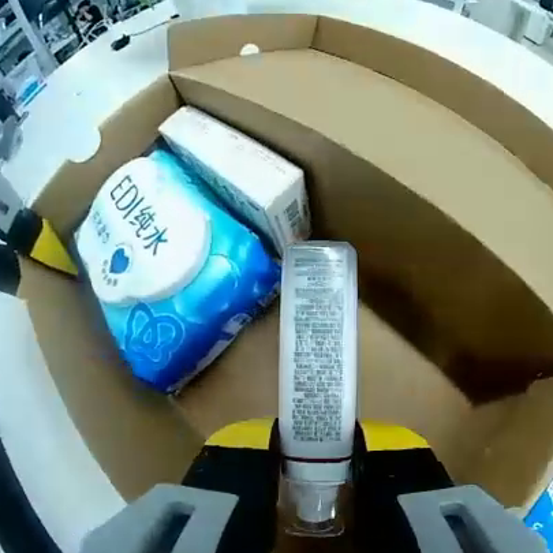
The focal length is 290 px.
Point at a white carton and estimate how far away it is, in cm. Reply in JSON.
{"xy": [256, 180], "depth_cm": 12.8}
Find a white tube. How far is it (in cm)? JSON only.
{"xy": [320, 272], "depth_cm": 10.3}
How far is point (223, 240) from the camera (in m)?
0.132
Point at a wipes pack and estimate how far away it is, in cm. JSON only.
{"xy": [180, 276], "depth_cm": 12.1}
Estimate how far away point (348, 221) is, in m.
0.137
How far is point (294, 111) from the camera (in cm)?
11.1
